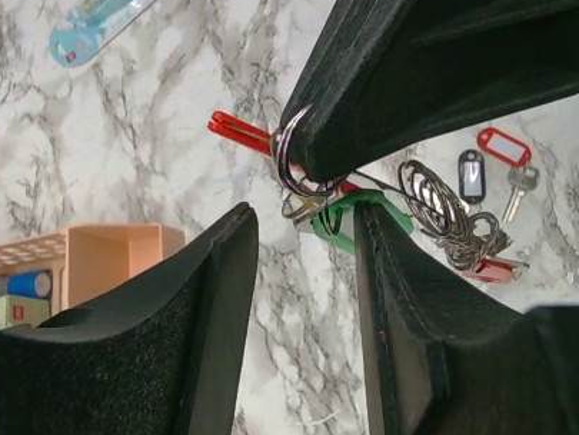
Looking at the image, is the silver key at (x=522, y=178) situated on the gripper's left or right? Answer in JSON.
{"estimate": "right"}

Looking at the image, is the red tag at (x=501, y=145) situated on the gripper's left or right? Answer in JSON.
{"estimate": "right"}

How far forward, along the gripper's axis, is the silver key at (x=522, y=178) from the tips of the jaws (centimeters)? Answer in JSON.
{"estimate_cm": 20.0}

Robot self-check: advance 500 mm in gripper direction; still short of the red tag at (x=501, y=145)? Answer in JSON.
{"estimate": false}

